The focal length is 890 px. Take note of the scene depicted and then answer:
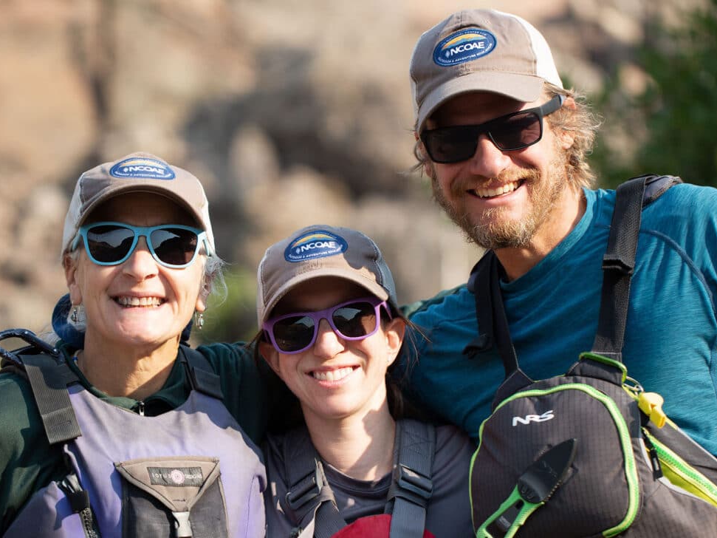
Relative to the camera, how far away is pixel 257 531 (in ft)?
9.95

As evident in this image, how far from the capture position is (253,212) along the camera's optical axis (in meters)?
20.7

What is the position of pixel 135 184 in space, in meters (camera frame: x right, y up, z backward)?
(-0.78, 0.30, -3.11)

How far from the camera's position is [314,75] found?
21.2m

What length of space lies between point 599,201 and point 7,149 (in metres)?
24.0

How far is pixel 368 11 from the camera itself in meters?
23.3

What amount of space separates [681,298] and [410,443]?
1092 mm

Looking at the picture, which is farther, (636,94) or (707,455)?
(636,94)

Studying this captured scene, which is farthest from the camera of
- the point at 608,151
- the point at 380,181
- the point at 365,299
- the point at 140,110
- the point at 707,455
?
the point at 140,110

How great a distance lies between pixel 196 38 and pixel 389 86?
8.44m

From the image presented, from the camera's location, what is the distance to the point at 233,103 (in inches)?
939

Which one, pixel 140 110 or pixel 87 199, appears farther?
pixel 140 110

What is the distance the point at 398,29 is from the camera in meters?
22.6

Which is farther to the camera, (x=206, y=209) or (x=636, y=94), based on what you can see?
(x=636, y=94)

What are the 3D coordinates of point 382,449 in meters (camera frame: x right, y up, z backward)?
(0.09, -0.68, -3.32)

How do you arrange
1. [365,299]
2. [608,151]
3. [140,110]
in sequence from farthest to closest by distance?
1. [140,110]
2. [608,151]
3. [365,299]

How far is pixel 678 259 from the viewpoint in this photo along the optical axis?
9.79 ft

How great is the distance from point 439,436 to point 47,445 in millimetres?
1405

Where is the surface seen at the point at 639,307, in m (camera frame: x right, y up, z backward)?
(0.96, -0.13, -3.00)

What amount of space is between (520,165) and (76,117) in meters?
23.7

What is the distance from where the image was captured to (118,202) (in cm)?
319

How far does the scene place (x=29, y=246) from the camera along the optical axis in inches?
904

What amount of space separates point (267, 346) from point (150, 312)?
19.6 inches
